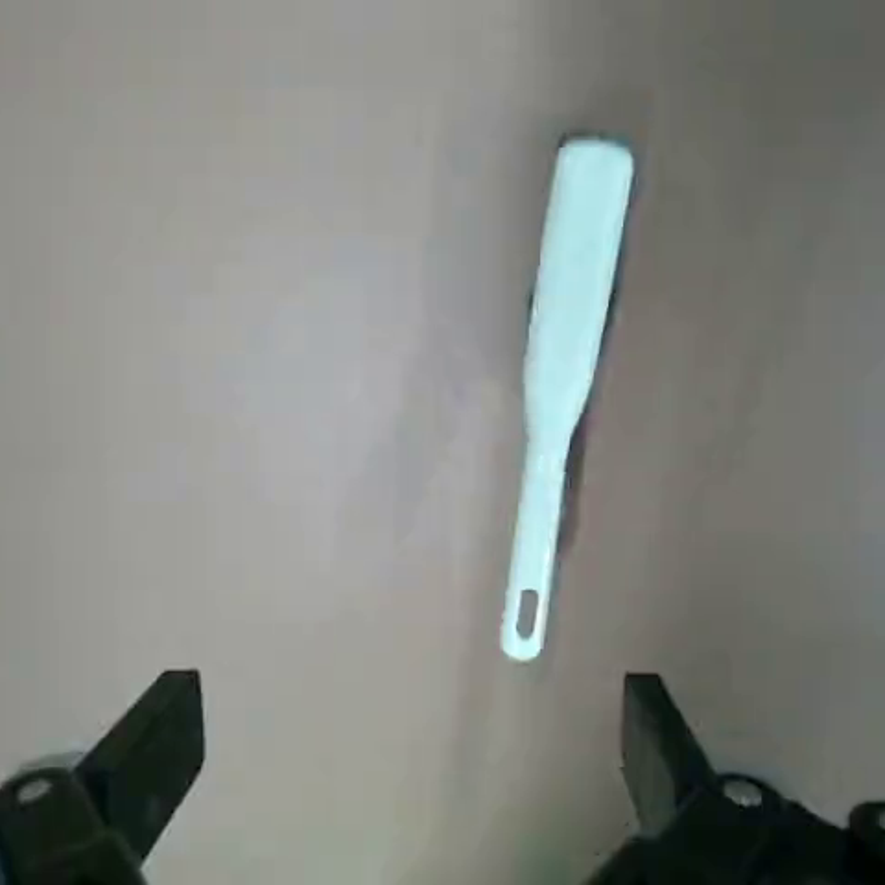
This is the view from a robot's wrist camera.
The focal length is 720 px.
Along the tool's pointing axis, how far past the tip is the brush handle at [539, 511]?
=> Something like 25.4 centimetres.
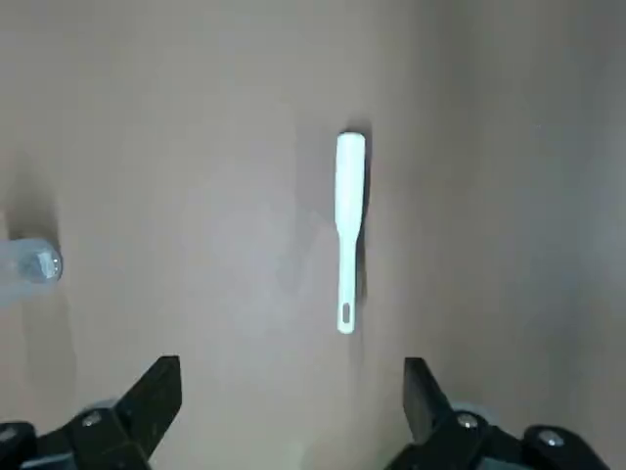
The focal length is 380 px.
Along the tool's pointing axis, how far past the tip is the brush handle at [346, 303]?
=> Something like 37.3 centimetres.
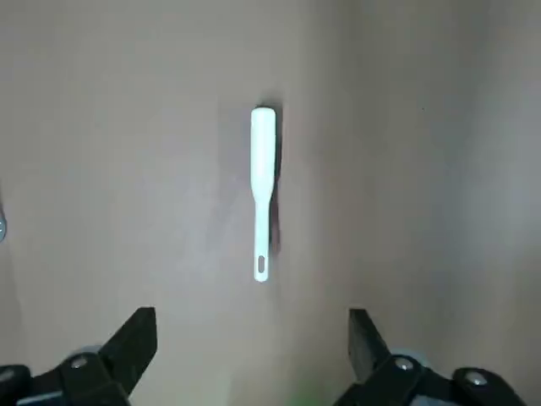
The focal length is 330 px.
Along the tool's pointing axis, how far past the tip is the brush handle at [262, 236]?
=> Something like 38.4 centimetres.
